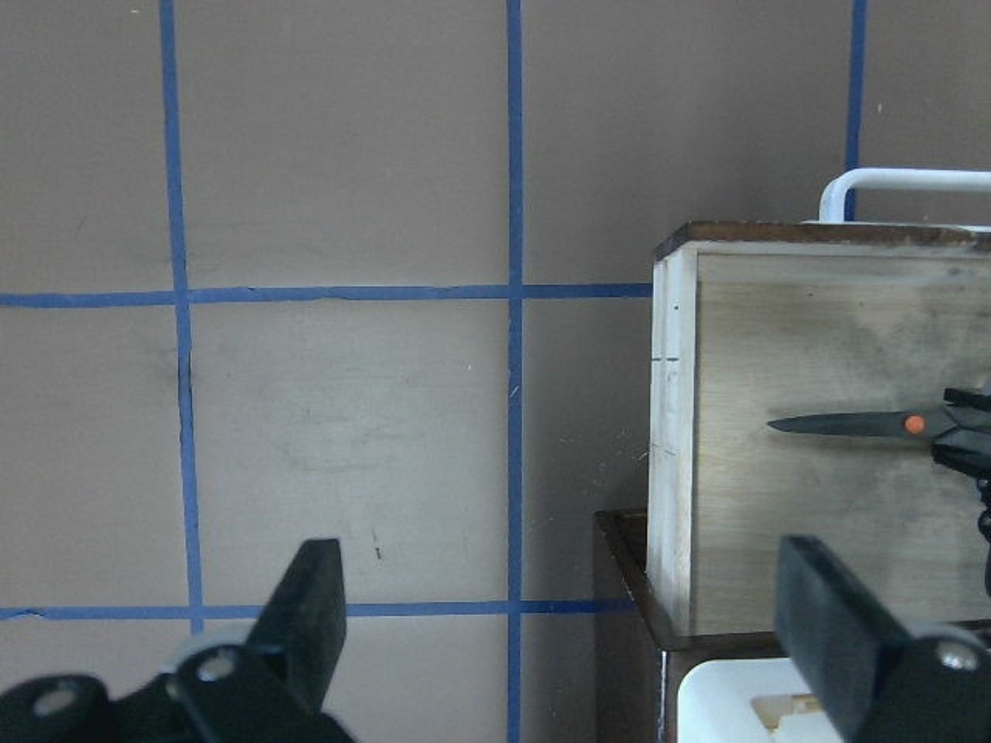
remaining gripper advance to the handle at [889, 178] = 24 centimetres
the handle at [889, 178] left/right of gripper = right
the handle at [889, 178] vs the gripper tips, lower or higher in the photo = higher
